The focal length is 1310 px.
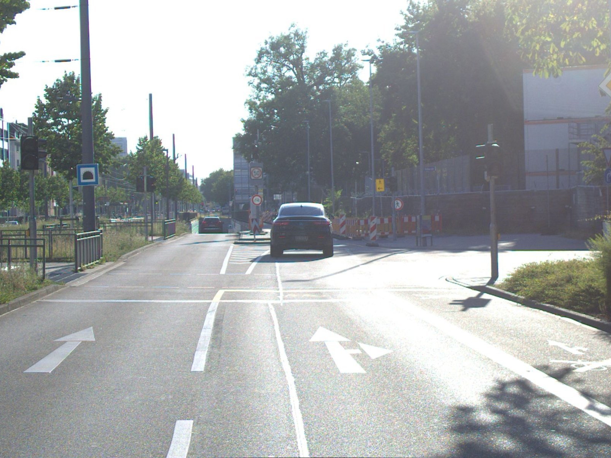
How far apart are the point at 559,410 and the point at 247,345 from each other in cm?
553

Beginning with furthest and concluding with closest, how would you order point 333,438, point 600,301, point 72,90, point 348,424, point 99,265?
point 72,90 → point 99,265 → point 600,301 → point 348,424 → point 333,438

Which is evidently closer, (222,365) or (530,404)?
(530,404)

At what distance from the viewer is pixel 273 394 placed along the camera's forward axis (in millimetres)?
10991

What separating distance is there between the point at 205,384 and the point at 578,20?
13696mm

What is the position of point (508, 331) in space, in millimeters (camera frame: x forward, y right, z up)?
(16723, 2591, -1302)

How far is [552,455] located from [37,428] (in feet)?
11.7

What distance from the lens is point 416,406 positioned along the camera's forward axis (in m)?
10.5

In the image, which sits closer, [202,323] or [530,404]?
[530,404]

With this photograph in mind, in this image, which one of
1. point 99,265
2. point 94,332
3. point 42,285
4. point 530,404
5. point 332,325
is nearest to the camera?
point 530,404

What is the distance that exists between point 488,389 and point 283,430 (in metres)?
2.99

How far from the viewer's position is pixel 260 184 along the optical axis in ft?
235

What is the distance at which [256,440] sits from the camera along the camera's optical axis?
8.75m

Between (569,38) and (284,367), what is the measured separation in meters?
12.4

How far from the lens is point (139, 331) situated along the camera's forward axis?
16488 mm

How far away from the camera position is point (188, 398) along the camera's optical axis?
10.7 meters

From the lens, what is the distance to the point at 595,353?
14.2 meters

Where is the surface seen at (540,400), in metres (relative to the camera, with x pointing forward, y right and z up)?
(10.89, 1.96, -1.42)

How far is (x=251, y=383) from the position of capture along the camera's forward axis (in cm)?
1161

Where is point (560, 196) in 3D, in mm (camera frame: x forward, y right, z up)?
(63937, 12477, 1571)

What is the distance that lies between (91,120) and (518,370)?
117ft

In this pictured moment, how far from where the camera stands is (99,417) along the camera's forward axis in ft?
32.2

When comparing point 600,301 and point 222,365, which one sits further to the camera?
point 600,301
